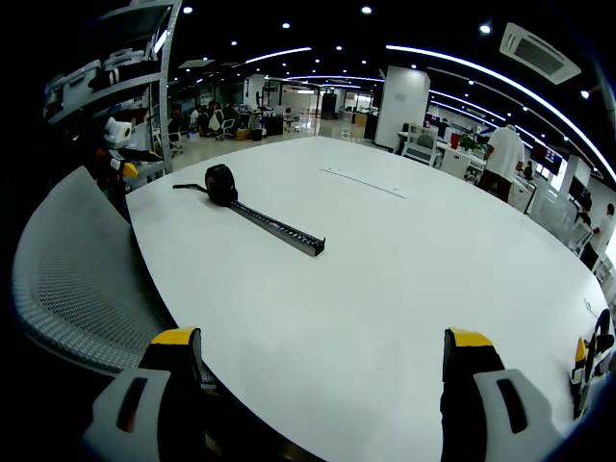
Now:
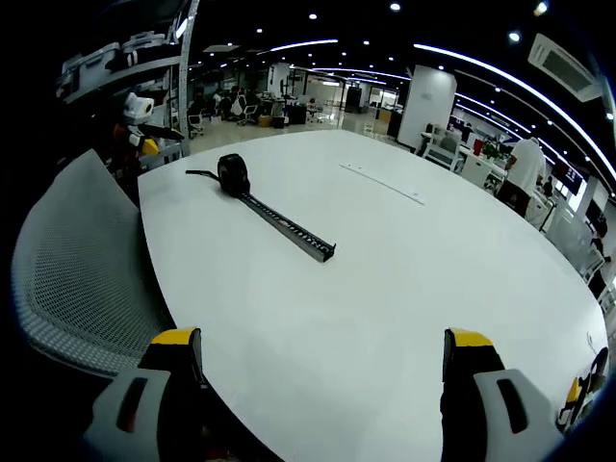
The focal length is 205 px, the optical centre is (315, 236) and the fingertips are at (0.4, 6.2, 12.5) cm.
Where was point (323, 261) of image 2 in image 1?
[315, 256]
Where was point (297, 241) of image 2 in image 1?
[288, 239]
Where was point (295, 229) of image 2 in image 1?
[285, 229]
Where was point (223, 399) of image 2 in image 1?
[233, 395]
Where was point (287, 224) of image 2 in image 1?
[277, 226]
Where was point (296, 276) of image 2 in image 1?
[291, 271]
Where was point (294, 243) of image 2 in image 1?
[284, 242]
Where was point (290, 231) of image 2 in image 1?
[280, 231]
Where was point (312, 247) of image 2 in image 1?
[303, 244]
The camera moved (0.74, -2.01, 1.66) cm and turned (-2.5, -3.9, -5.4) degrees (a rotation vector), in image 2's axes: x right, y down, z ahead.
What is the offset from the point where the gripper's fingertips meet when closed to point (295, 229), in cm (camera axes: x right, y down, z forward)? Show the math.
In image 1: (285, 229)
Lens distortion: small
Corrected for the turn = (285, 229) rotated by (2.5, 3.9, 5.4) degrees = (300, 218)
Parallax in y = 218 - 229 = -11 px
Pixels from centre = 218 - 236 = -18 px
Depth = (focal length * move down - pixels from centre * move ahead) / parallax = (205 * (-2.01) - (-18) * 1.66) / (-11) = (-412.05 - (-29.88)) / (-11) = -382.17 / (-11) = 34.7 cm
Right of the camera: about -3.6 cm
Down from the camera: about -1.2 cm
From the fingertips = (right, down, depth) - fingertips = (-3.6, -1.2, 34.7) - (0.4, 6.2, 12.5) = (-4.0, -7.4, 22.2) cm
If I closed now, would that point be between the fingertips? no
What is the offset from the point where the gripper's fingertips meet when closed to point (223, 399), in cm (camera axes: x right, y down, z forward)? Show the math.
In image 1: (233, 395)
Lens distortion: too large to triangulate
Estimated depth: about 14.3 cm
Right of the camera: about -9.4 cm
Down from the camera: about 16.7 cm
From the fingertips = (right, down, depth) - fingertips = (-9.4, 16.7, 14.3) - (0.4, 6.2, 12.5) = (-9.8, 10.5, 1.8) cm
If I closed now, would that point be between the fingertips? no
